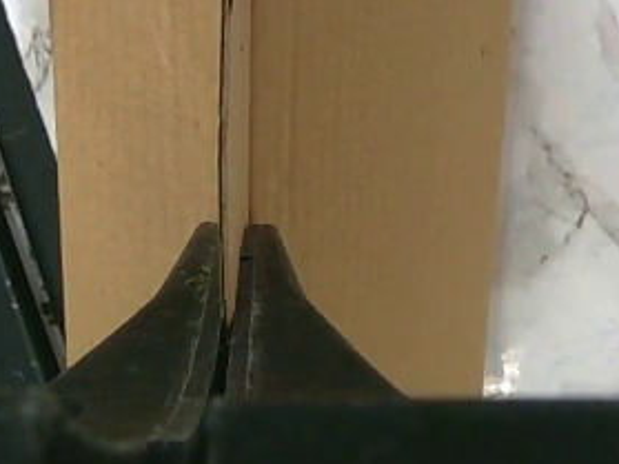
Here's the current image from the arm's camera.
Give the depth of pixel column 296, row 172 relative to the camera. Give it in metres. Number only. 0.154
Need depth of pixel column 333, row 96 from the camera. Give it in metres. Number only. 0.156
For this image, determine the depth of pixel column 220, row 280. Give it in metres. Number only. 0.116
